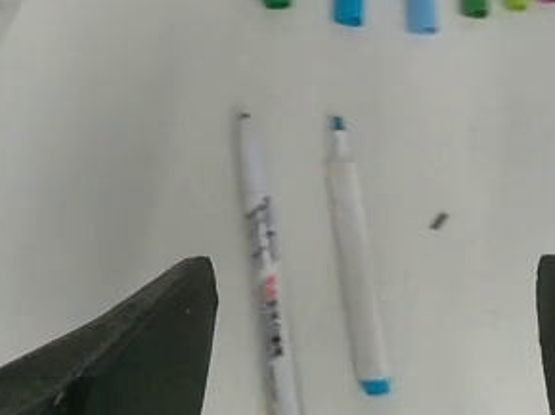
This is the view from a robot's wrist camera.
> If I'm looking through this camera, how far away is the point at x=14, y=180?
About 26.1 centimeters.
> Which sits closer to the camera, the point at x=469, y=327 or the point at x=64, y=240, in this frame?
The point at x=64, y=240.
> What's the camera's distance to the point at x=140, y=245?
About 27.3 centimeters.
> What's the distance to the point at x=242, y=255 from the camera position?
About 28.5 centimeters.
> Estimate the camera's range to the point at x=150, y=157.
About 27.6 centimeters.
> From this vantage point, how far off is the point at x=159, y=402?
About 11.5 centimeters.
